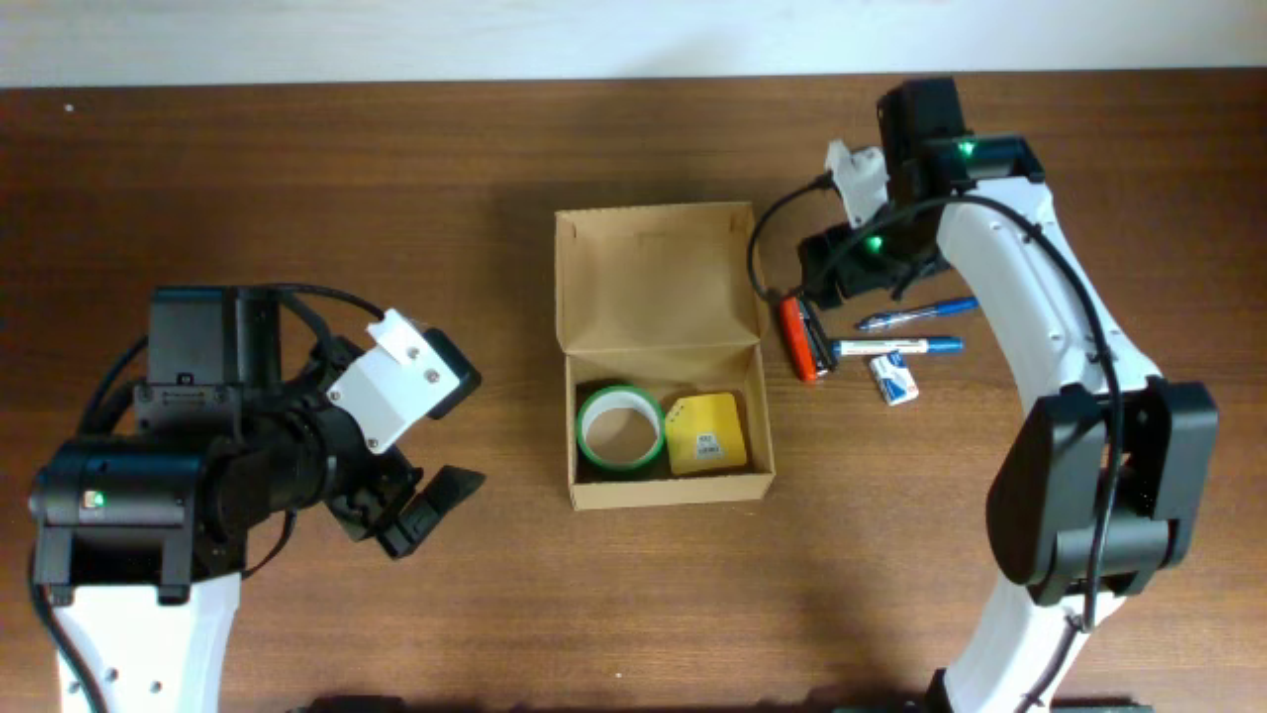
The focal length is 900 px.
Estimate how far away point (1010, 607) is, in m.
0.580
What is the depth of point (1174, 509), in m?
0.495
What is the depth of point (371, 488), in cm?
54.8
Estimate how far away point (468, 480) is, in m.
0.578
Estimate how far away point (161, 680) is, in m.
0.378
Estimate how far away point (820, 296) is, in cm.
80.6
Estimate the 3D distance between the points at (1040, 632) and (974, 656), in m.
0.096
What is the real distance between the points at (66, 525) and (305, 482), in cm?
13.2
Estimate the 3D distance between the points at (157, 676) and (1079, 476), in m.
0.454
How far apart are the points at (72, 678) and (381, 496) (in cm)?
19.3
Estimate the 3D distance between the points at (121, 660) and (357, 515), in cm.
18.5
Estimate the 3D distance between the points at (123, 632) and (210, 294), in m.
0.160
